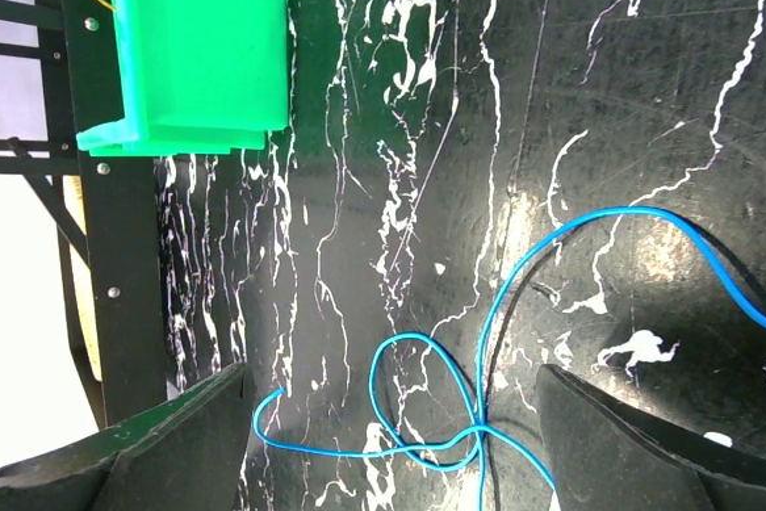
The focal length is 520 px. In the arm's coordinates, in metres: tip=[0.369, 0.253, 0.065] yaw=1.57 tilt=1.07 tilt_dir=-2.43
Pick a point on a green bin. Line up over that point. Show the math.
Green bin: pixel (200, 47)
Going straight down, the gripper lands at: (507, 346)
Offset right in the image ~ -0.131 m
Offset up in the image ~ 0.124 m
Image right, in the arm's axes = (cos(yaw), sin(yaw)) = (cos(1.57), sin(1.57)) = (0.001, 1.000)
Image up, in the arm's axes = (-sin(yaw), cos(yaw)) = (-1.000, 0.001)
Move = offset right * image right + offset up * image up = -0.131 * (0.001, 1.000) + 0.124 * (-1.000, 0.001) = (-0.124, -0.131) m
Target = tip + move = (0.369, 0.253) + (-0.124, -0.131) = (0.245, 0.122) m
Distance to move = sqrt((-0.124)**2 + (-0.131)**2) = 0.180 m
Already lined up (within 0.02 m)? 0.180 >= 0.02, so no
